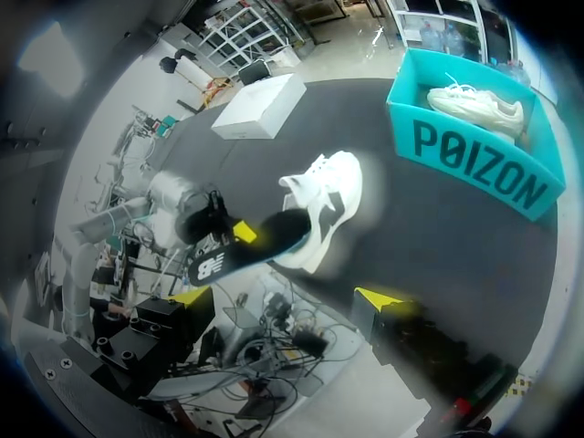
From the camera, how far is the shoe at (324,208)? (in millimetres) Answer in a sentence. The z-distance from the camera to the shoe at (324,208) is 360 millimeters.
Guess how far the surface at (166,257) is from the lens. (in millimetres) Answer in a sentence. The z-distance from the camera to the surface at (166,257) is 1831 millimeters.
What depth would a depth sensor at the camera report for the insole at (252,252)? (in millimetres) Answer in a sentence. In this image, the depth of the insole at (252,252) is roughly 314 millimeters.
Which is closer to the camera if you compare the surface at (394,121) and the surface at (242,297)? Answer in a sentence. Of the two, the surface at (394,121) and the surface at (242,297), the one nearest the camera is the surface at (394,121).
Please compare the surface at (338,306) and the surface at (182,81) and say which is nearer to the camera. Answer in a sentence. Comparing how far the surface at (338,306) and the surface at (182,81) are from the camera, the nearer is the surface at (338,306).
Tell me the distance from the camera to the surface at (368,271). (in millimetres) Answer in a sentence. The image puts the surface at (368,271) at a depth of 344 millimeters.
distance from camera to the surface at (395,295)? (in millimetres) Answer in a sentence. Relative to the camera, the surface at (395,295) sits at a depth of 298 millimeters.
